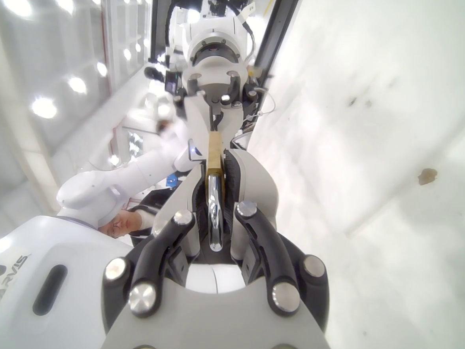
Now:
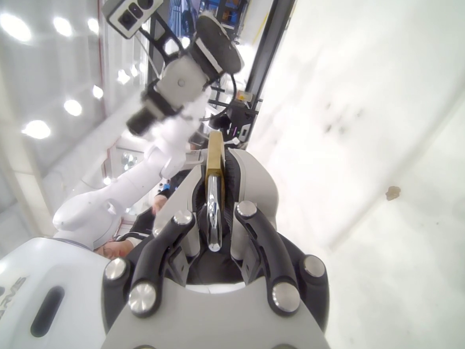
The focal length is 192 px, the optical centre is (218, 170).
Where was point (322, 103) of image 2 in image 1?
[345, 74]
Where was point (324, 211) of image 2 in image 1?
[340, 195]
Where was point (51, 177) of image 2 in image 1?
[59, 155]
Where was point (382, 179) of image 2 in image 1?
[415, 160]
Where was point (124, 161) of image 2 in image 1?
[130, 140]
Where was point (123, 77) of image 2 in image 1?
[128, 53]
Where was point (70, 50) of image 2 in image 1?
[73, 25]
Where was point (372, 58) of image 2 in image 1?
[409, 19]
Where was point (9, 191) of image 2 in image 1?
[19, 170]
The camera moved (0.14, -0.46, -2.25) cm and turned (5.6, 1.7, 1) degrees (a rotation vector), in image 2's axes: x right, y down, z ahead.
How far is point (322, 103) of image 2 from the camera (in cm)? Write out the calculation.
In image 1: (345, 74)
Lens distortion: too large to triangulate
Depth by eye ~ 27.4 cm
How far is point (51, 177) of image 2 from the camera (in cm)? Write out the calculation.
In image 1: (59, 155)
Lens distortion: too large to triangulate
Depth by eye ~ 381.5 cm
